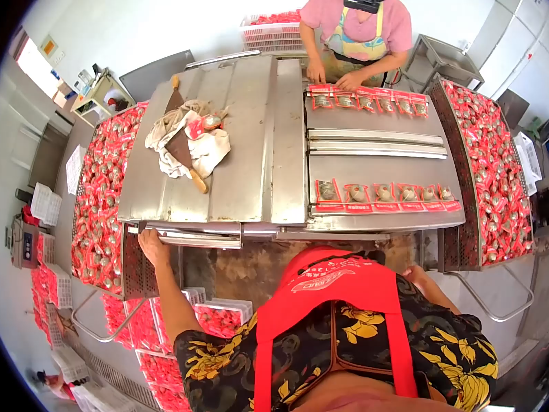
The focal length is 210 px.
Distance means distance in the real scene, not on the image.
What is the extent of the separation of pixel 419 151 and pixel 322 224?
56.1 cm

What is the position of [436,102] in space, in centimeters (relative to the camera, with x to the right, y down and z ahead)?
(114.8, -74.7, 104.1)

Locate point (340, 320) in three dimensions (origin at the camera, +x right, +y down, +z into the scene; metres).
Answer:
(0.080, 0.145, 0.228)

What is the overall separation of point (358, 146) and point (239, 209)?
1.742ft

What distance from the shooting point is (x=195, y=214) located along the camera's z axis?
2.006 ft

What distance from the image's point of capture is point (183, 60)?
1712 mm

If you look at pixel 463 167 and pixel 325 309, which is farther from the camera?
pixel 463 167

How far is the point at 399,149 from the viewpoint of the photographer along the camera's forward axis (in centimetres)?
75.0

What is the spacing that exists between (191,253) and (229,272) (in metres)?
0.322

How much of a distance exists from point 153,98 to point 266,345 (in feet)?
3.442

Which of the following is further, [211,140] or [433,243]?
[433,243]

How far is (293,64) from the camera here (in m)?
0.740

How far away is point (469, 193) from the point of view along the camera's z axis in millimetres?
760

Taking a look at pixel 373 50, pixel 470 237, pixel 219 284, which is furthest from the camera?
pixel 219 284

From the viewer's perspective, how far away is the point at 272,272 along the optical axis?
142.2 centimetres

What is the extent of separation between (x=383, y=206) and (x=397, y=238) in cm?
107.8

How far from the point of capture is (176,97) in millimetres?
724

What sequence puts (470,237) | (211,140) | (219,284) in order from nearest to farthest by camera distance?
(211,140), (470,237), (219,284)

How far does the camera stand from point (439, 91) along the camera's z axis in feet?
3.205

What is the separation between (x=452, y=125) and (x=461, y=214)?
2.167 ft

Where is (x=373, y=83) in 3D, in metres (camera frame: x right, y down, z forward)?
(0.531, -0.675, 0.920)

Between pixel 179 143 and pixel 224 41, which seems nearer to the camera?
pixel 179 143

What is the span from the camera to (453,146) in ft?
2.982
